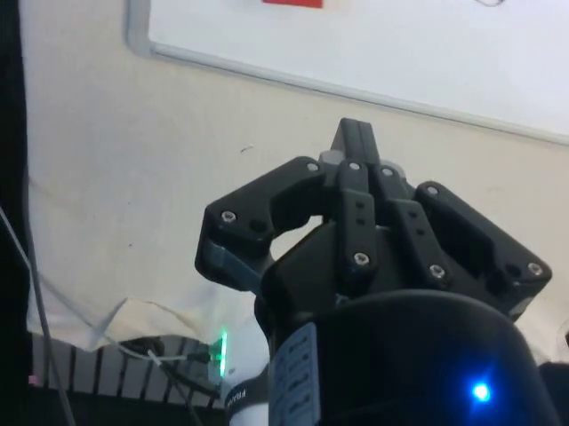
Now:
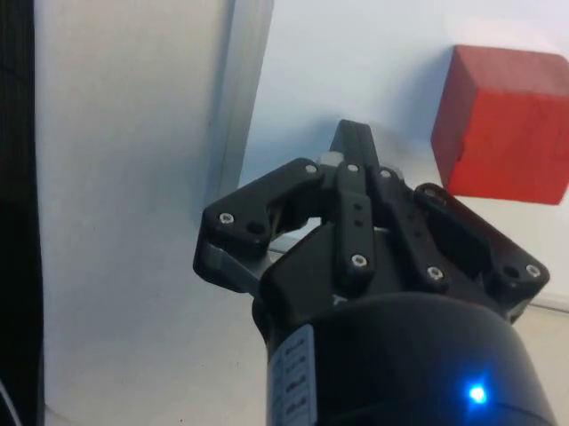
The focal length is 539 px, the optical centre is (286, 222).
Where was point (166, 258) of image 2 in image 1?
[109, 69]
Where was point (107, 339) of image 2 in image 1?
[72, 136]
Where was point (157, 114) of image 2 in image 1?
out of view
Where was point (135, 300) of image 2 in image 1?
[90, 103]
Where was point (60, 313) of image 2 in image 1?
[38, 115]
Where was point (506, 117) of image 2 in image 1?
out of view
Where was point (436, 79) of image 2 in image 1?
out of view
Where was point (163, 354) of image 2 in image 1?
[112, 147]
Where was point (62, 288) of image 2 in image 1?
[40, 95]
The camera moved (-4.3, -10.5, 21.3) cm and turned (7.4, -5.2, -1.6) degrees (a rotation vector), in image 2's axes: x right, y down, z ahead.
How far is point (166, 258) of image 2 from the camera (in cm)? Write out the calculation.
In image 1: (109, 69)
Lens distortion: small
With the camera's turn undone = (109, 69) rotated by (-7.4, 5.2, 1.6) degrees = (169, 141)
Shift in y = 141 - 258 = -117 px
Pixels from centre = 141 - 222 = -81 px
Depth = (focal length * move down - pixels from centre * move ahead) / shift = (539 * (-10.5) - (-81) * 21.3) / (-117) = (-5659.5 - (-1725.3)) / (-117) = -3934.2 / (-117) = 33.6 cm
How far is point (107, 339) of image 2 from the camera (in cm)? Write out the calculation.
In image 1: (72, 136)
Lens distortion: small
With the camera's turn undone = (72, 136) rotated by (-7.4, 5.2, 1.6) degrees = (131, 203)
Shift in y = 203 - 339 = -136 px
Pixels from centre = 203 - 222 = -19 px
Depth = (focal length * move down - pixels from centre * move ahead) / shift = (539 * (-10.5) - (-19) * 21.3) / (-136) = (-5659.5 - (-404.7)) / (-136) = -5254.8 / (-136) = 38.6 cm
